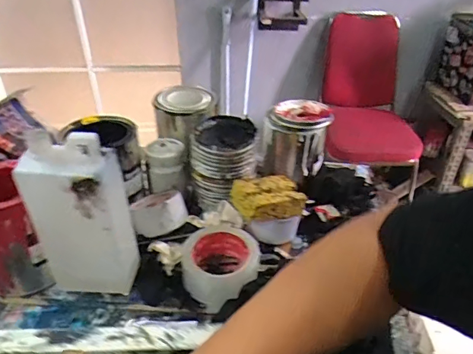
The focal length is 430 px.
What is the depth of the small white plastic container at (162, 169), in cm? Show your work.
Opposite edges: (163, 138), (163, 192)
True size ≈ 8.9 cm
Apparent size = 192 - 138 = 54 px
Distance = focal length * true size / apparent size = 430 * 8.9 / 54 = 70.9 cm
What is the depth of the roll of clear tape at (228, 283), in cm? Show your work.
Opposite edges: (217, 225), (217, 312)
True size ≈ 12.1 cm
Apparent size = 312 - 225 = 87 px
Distance = focal length * true size / apparent size = 430 * 12.1 / 87 = 59.8 cm
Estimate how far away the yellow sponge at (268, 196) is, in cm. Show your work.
Opposite edges: (230, 202), (306, 196)
True size ≈ 11.6 cm
Apparent size = sqrt((306 - 230)^2 + (202 - 196)^2) = 76 px
Distance = focal length * true size / apparent size = 430 * 11.6 / 76 = 65.6 cm
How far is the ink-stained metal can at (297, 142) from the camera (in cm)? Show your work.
Opposite edges: (298, 99), (298, 184)
True size ≈ 15.4 cm
Apparent size = 184 - 99 = 85 px
Distance = focal length * true size / apparent size = 430 * 15.4 / 85 = 77.9 cm
